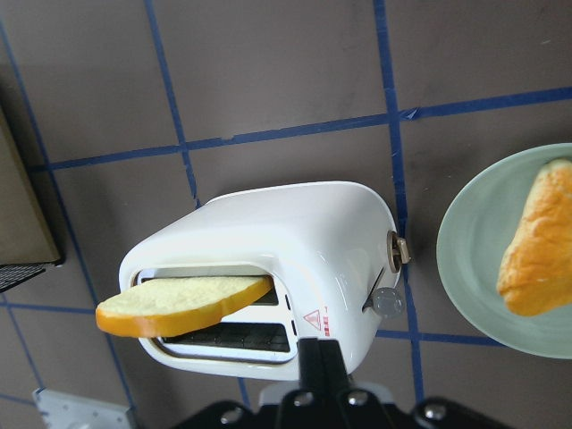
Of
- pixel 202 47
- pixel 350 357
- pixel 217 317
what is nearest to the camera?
pixel 217 317

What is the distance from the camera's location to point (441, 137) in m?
0.376

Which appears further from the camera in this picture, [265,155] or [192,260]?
[265,155]

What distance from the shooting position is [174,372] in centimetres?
63.0

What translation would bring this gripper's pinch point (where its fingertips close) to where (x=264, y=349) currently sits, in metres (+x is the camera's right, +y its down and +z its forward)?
(-0.032, 0.051, 0.172)

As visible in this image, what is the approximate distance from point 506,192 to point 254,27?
0.284 m

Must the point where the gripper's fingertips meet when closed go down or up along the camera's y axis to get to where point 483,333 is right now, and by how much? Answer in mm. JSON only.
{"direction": "down", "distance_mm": 65}

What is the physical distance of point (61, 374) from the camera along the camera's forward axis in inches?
29.85

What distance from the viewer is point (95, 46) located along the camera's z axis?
0.488 meters

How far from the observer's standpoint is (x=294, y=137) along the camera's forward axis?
43.0 cm

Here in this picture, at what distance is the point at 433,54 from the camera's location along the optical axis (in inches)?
14.05

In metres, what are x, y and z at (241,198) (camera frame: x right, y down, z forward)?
(-0.052, -0.014, 0.432)

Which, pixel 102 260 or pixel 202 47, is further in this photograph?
pixel 102 260

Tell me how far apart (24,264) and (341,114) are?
22.23 inches

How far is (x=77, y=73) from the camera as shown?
51.3 cm

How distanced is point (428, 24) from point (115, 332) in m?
0.341

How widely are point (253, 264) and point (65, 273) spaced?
1.602ft

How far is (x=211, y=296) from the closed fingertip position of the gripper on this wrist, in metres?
0.135

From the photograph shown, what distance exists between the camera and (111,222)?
0.576 meters

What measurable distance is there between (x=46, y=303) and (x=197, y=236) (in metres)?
0.523

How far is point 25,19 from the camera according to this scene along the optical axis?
0.515m

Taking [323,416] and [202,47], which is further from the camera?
[202,47]

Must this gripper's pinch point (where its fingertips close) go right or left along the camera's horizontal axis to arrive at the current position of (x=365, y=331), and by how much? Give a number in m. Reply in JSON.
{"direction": "right", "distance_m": 0.042}

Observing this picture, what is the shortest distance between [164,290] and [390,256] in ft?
0.629

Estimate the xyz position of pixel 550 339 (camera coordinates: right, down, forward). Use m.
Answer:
(0.239, 0.118, 0.379)

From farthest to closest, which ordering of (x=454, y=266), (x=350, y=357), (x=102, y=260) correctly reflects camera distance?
(x=102, y=260) → (x=454, y=266) → (x=350, y=357)

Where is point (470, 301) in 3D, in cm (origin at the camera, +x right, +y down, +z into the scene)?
(17.3, 8.7, 39.9)
